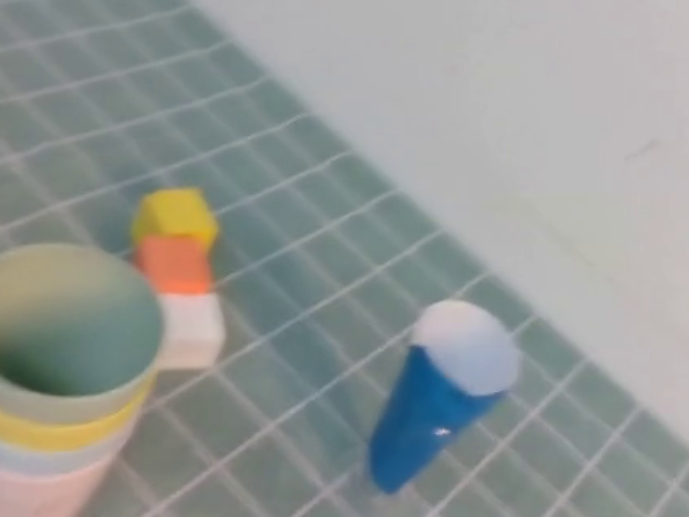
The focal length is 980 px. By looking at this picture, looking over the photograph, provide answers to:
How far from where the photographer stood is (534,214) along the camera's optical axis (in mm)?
708

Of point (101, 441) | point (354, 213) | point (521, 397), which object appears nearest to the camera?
point (101, 441)

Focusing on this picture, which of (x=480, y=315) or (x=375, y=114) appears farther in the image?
(x=375, y=114)

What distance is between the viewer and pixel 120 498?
0.493m

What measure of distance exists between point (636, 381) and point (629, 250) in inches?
3.97

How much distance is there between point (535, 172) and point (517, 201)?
0.092ft

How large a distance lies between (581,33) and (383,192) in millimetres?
198

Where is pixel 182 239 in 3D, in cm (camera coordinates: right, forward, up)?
(-9.6, 58.4, 1.2)

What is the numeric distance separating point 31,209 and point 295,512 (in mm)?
247

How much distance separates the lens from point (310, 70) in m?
0.790

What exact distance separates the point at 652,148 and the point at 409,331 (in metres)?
0.201

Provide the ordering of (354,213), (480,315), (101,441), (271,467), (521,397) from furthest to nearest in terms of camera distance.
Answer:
(354,213) → (521,397) → (271,467) → (480,315) → (101,441)

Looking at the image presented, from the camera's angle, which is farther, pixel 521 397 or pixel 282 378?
pixel 521 397

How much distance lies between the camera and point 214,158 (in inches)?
27.86

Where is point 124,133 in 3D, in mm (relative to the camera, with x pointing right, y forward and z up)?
(-153, 687, 87)

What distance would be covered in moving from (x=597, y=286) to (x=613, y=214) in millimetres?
57

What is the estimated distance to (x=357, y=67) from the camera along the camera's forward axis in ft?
2.496

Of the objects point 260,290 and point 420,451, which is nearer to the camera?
point 420,451

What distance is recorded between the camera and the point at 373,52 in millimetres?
746

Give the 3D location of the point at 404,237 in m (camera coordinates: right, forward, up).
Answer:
(0.045, 0.727, 0.016)

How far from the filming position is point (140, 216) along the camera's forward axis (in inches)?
23.45

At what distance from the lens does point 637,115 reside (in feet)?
2.080

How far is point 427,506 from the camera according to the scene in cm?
56.2
